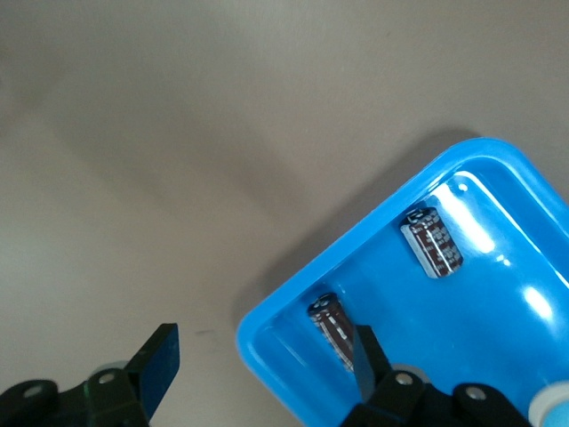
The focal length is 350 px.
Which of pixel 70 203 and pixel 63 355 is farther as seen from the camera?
pixel 63 355

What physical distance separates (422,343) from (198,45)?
1.017 ft

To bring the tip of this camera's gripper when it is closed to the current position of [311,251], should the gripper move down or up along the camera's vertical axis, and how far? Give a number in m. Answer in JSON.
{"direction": "up", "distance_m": 0.033}

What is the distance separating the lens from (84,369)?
36.0 centimetres

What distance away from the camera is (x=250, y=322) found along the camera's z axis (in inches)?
11.09

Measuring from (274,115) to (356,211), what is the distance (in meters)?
0.102

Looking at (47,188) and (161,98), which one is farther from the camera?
(47,188)

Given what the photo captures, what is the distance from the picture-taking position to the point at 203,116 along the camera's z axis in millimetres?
283

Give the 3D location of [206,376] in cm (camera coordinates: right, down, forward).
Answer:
(-8.0, 15.8, 34.1)

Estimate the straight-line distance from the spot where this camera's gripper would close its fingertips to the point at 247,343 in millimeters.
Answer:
132

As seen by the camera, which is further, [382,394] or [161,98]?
[161,98]

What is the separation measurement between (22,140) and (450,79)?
0.367 m

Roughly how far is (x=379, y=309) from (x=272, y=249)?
10.5 cm

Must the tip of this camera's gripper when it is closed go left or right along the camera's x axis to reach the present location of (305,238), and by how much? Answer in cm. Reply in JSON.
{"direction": "right", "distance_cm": 2.6}

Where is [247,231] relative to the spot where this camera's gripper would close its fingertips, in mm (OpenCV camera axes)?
(-24, -50, 136)

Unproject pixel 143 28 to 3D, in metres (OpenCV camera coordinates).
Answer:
(-0.115, -0.151, 0.274)

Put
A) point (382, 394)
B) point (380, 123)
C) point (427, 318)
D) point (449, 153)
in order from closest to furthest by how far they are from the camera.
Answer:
point (382, 394) < point (449, 153) < point (380, 123) < point (427, 318)

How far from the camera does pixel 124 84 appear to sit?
287mm

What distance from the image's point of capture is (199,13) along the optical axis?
265 mm

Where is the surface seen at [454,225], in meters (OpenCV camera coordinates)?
(0.132, 0.006, 0.270)

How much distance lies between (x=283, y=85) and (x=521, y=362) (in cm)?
30.0

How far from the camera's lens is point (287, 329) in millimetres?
311

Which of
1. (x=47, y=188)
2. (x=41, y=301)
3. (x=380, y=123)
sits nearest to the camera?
(x=380, y=123)

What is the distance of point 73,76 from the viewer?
291mm

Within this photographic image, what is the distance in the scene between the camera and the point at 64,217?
1.060ft

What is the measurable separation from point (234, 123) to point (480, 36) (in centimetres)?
19.1

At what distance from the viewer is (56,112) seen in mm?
301
